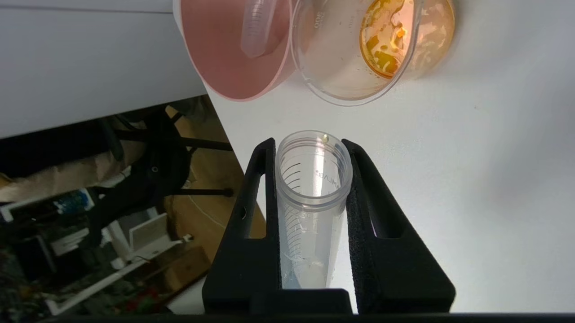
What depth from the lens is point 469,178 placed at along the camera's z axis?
24.8 centimetres

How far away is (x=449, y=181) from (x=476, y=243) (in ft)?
0.203

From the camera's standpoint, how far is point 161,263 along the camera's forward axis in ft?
7.780

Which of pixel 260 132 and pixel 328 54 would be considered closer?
pixel 328 54

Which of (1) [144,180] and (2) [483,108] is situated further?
(1) [144,180]

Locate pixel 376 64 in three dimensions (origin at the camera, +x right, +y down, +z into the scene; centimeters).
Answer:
(8.1, -8.4, 25.6)

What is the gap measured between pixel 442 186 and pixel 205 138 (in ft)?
5.507

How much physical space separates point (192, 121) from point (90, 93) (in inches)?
50.86

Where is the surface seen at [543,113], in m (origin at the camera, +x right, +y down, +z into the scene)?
(0.183, -0.032, 0.203)

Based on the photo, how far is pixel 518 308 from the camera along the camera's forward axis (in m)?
0.254

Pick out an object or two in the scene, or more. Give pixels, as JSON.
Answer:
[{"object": "emptied clear tube", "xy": [311, 197]}]

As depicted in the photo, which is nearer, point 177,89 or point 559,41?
point 559,41

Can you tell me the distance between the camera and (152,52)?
1.747 feet

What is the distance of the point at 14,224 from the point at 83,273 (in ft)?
2.133

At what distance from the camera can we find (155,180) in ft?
3.732

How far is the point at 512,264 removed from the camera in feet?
0.809

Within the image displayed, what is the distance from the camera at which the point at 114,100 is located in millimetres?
644

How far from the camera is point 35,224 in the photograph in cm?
232.2
